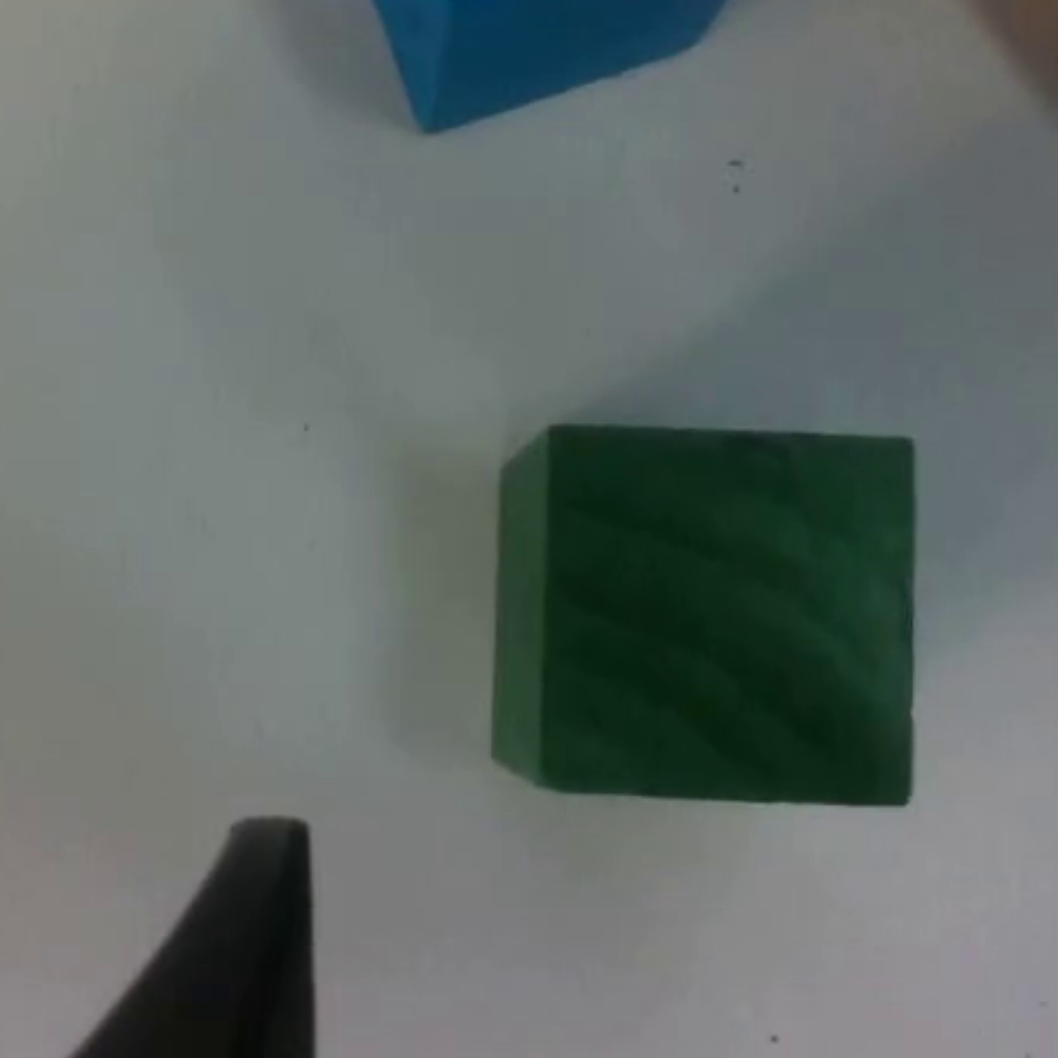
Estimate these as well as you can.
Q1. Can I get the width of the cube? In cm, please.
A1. 6.3 centimeters

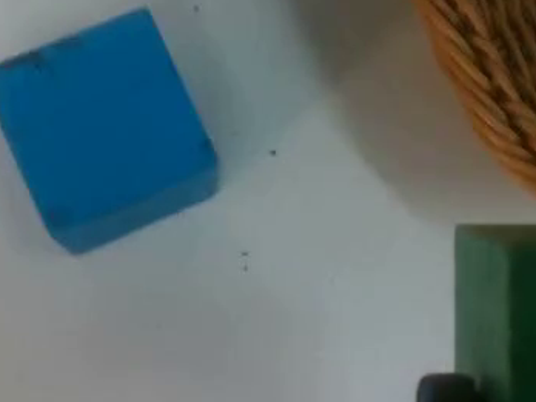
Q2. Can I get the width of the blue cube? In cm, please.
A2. 4.9 centimeters

